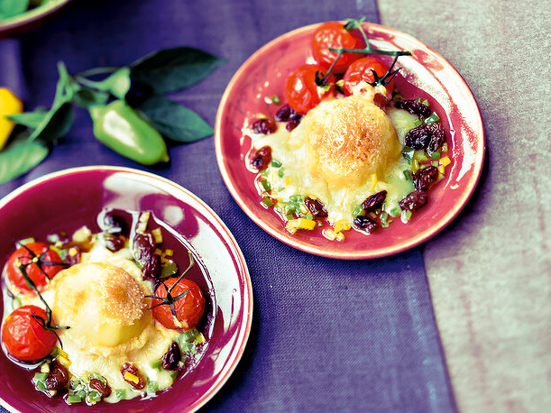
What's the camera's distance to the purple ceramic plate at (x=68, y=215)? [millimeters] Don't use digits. Five hundred eighty-six millimetres
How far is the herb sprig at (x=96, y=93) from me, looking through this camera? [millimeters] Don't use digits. Six hundred twenty-two millimetres
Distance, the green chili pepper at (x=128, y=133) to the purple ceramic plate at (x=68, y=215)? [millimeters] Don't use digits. Fifty-four millimetres
